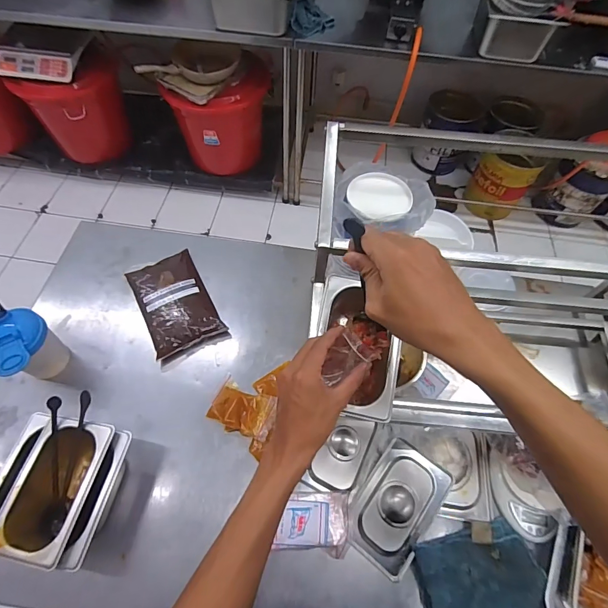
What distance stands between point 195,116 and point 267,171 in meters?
0.435

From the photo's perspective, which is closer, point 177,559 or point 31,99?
point 177,559

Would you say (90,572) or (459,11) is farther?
(459,11)

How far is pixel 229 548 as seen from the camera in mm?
377

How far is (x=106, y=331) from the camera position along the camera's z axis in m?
0.763

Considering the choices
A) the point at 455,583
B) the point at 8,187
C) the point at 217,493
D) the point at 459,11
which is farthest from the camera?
the point at 8,187

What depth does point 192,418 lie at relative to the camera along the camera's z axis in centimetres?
69.6

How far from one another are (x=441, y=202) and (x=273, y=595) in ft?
6.426

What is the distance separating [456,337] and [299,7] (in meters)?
1.590

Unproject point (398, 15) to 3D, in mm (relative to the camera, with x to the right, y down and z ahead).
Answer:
(334, -1031, 1337)

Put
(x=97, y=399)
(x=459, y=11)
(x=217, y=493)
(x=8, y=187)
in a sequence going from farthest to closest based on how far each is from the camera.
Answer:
(x=8, y=187) → (x=459, y=11) → (x=97, y=399) → (x=217, y=493)

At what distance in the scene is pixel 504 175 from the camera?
6.096 feet

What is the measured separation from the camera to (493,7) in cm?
127.7

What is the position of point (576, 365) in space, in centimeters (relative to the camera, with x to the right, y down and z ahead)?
(56.6, 12.6, 81.4)

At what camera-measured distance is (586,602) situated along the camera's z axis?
56.6cm

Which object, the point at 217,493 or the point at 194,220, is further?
the point at 194,220

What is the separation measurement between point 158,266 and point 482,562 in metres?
0.774

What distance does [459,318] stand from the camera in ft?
0.985

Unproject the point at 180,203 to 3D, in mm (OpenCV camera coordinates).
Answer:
(-663, -540, 2014)

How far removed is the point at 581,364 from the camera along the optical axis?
31.78 inches

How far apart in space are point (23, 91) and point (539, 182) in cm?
250.3

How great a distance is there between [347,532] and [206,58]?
1.873 meters

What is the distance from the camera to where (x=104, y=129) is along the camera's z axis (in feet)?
5.956
